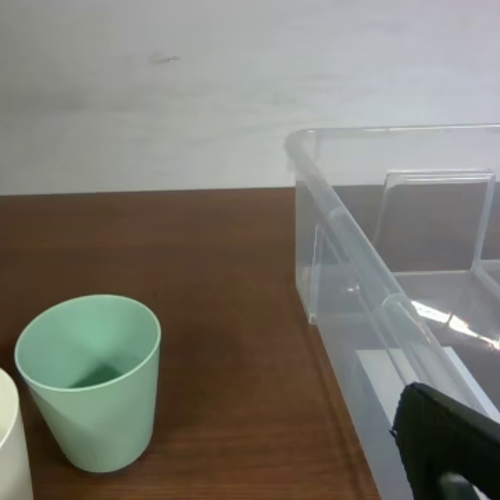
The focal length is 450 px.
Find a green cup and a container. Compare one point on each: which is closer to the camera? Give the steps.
Green cup: at (88, 347), depth ≈ 29.0 cm
Container: at (464, 228), depth ≈ 40.7 cm
Depths: 29.0 < 40.7
Closer to the camera: green cup
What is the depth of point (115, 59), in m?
0.545
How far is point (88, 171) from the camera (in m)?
0.617
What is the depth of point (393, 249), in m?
0.417
